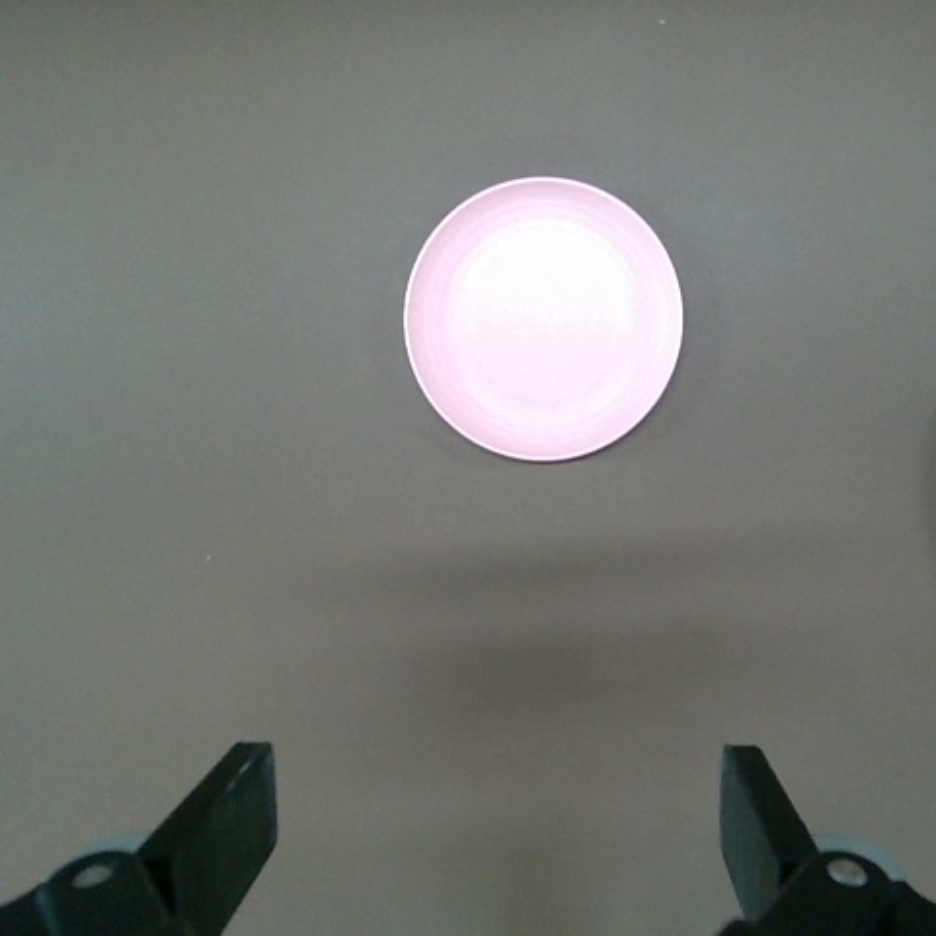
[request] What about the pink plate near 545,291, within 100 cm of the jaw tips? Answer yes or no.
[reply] yes
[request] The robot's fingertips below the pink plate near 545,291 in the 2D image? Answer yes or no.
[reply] yes
